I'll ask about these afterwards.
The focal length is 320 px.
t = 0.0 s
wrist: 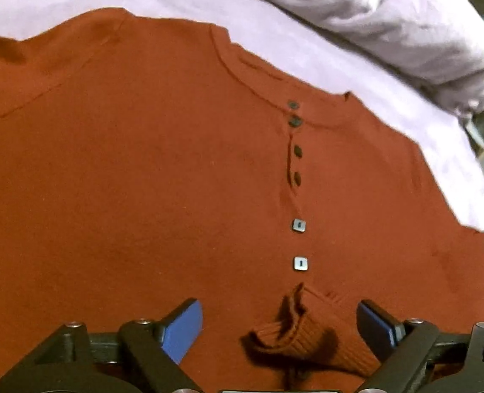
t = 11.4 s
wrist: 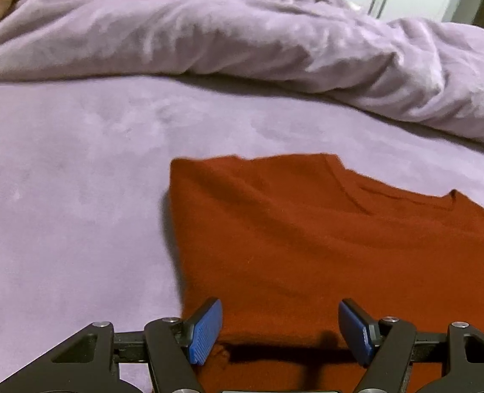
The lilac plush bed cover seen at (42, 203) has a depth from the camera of 23.6 cm.
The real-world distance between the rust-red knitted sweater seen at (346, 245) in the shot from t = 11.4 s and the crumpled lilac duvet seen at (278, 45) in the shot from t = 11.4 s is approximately 32.6 cm.
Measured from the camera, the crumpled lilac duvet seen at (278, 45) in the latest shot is 42.7 cm away.
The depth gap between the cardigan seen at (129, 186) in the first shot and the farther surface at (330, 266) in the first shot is 3.9 cm.
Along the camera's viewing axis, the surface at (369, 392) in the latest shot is 5.6 cm out.
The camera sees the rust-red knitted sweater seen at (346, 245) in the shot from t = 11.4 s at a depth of 22.9 cm.
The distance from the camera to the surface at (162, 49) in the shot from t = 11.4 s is 42.9 cm.
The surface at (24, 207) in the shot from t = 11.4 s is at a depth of 22.8 cm.
